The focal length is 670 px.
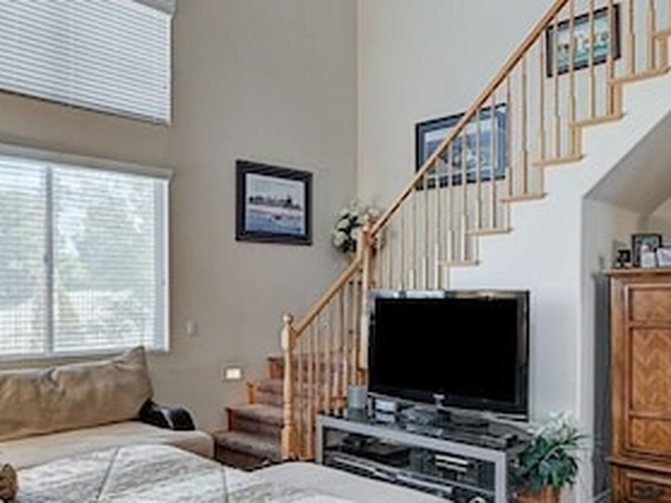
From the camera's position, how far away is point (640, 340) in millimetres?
3809

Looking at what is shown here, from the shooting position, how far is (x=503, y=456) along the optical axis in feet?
11.3

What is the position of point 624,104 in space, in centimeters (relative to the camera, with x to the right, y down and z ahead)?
(161, -81, 389)

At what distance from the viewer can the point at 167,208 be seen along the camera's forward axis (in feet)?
16.5

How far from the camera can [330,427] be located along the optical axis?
4.28 metres

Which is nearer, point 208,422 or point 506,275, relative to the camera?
point 506,275

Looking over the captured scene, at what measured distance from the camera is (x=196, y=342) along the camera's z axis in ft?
16.8

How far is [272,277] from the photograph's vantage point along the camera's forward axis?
5707 mm

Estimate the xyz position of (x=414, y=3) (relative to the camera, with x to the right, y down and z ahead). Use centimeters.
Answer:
(70, -221, 624)

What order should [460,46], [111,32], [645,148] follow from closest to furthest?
[645,148] → [111,32] → [460,46]

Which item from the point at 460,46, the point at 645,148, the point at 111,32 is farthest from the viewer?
the point at 460,46

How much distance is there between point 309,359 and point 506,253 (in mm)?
1655

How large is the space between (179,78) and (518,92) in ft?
8.63

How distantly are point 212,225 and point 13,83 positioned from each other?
1.72 metres

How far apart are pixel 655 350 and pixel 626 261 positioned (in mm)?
692

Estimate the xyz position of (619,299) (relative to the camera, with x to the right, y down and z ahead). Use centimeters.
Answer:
(162, 29, 389)

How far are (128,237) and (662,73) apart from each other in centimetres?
355

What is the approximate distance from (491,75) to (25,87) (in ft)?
11.6

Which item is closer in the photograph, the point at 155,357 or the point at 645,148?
the point at 645,148

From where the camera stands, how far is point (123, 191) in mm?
4847

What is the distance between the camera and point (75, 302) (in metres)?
4.54

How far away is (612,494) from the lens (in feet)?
12.6
